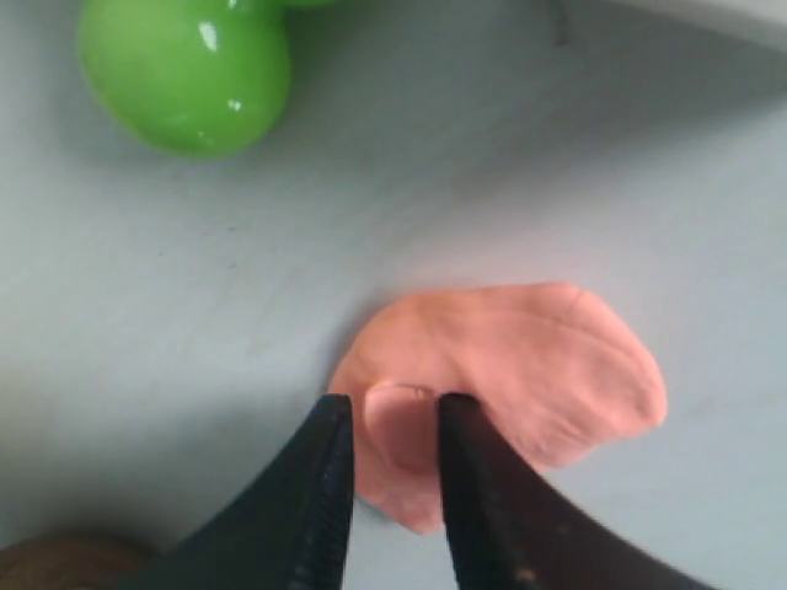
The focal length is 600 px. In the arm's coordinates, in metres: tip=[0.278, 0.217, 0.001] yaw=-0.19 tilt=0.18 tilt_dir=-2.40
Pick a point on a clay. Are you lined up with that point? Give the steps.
Clay: at (540, 361)
Where the gripper would land: (399, 441)
Error right in the picture ≈ 0.025 m
Error up in the picture ≈ 0.020 m
Picture right, in the arm's axes = (cos(yaw), sin(yaw)) = (cos(-0.19), sin(-0.19)) = (0.982, -0.189)
Picture up, in the arm's axes = (-sin(yaw), cos(yaw)) = (0.189, 0.982)
Move = error right × picture right + error up × picture up = 0.025 × (0.982, -0.189) + 0.020 × (0.189, 0.982) = (0.028, 0.015) m
New position = tip + move = (0.278, 0.217) + (0.028, 0.015) = (0.306, 0.232) m
Distance to move = √(0.028² + 0.015²) = 0.032 m
Lined up (within 0.02 m)? 0.032 ≥ 0.02, so no
